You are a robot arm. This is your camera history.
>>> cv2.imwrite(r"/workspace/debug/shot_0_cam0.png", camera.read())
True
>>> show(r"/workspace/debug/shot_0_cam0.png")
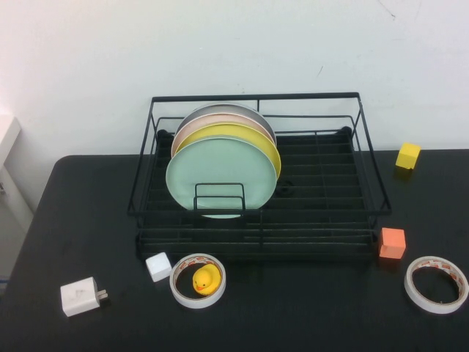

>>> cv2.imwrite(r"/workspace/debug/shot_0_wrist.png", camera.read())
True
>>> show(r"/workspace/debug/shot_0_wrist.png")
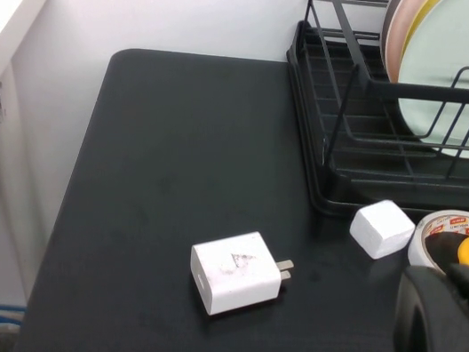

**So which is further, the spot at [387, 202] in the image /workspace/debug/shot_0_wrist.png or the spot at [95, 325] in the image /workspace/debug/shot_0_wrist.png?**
spot at [387, 202] in the image /workspace/debug/shot_0_wrist.png

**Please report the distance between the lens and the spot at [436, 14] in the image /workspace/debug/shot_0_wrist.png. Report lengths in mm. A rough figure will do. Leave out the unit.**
493

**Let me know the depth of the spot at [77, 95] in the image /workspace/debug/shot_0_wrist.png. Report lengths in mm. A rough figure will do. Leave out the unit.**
772

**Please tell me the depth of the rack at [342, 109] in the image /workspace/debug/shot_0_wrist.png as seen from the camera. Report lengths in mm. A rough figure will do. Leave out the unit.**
460

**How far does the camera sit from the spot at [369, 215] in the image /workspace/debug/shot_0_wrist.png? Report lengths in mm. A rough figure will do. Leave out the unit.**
447

